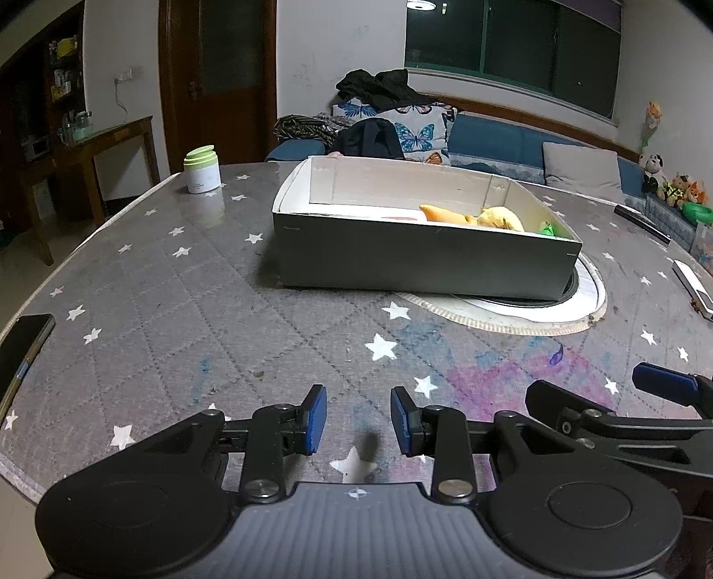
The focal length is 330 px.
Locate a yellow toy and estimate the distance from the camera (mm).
(504, 218), 304 mm

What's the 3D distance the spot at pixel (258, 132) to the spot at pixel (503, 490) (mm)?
about 2390 mm

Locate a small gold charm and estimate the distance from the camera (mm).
not in the image

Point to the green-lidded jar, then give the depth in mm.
(203, 172), 473 mm

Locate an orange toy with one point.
(446, 214)

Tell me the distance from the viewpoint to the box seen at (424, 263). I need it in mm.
about 264 mm

